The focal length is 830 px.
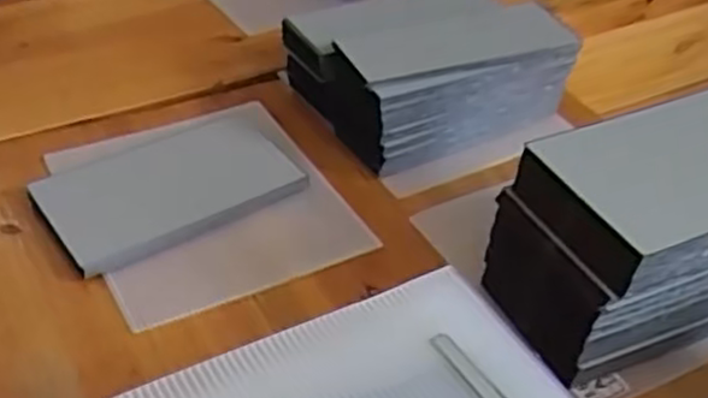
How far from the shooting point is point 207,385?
11.63 inches

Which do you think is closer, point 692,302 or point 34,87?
point 692,302

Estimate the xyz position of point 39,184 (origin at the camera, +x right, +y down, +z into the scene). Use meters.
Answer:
(-0.192, -0.009, 0.483)

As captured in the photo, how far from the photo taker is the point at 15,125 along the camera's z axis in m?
0.539

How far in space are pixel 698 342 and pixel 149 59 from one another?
40.9 cm

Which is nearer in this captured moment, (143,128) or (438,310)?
(438,310)

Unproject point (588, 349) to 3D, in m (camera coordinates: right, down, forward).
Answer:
(0.111, 0.073, 0.419)

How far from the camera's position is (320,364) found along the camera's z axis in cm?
31.5

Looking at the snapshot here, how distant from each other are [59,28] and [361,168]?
283mm

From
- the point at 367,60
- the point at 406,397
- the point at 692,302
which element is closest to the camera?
the point at 406,397

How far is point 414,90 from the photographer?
52.1 centimetres

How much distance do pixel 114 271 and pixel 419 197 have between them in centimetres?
20.0

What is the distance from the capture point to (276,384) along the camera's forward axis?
0.303 m

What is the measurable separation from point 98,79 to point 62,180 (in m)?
0.124

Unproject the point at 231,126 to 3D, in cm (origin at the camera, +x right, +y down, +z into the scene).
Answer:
(-8.5, -5.0, 56.1)

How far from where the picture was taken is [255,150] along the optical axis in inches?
21.17

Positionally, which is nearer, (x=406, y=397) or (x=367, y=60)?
(x=406, y=397)

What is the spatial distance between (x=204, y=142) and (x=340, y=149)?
0.304ft

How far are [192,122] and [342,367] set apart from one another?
296 mm

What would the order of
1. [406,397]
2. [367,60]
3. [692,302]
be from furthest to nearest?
[367,60], [692,302], [406,397]

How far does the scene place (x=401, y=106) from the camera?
0.521 m

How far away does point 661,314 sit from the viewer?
1.414 ft

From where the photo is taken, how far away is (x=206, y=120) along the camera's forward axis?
0.567 meters
